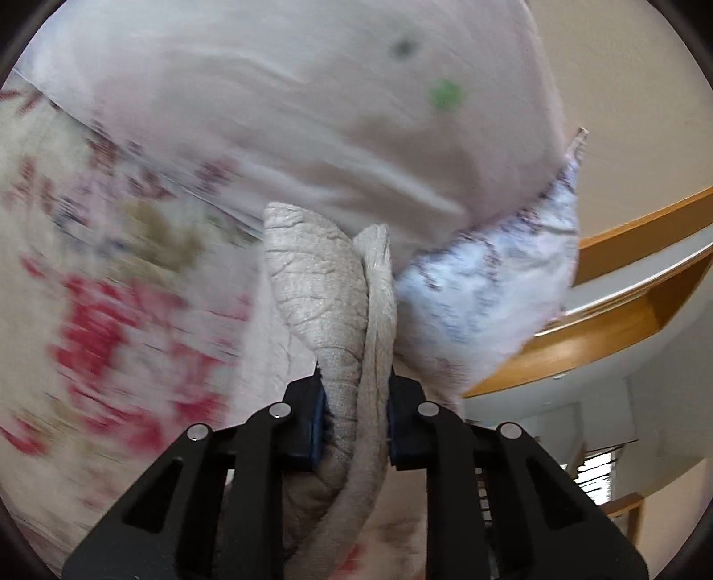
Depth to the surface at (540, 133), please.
around 17 centimeters

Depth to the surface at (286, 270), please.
around 11 centimeters

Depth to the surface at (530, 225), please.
around 30 centimeters

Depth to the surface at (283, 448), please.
around 7 centimeters

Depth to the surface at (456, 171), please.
around 19 centimeters

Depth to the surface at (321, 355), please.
around 10 centimeters

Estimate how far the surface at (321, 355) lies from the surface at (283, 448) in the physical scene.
around 4 centimeters

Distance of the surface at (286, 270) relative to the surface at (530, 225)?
around 34 centimeters

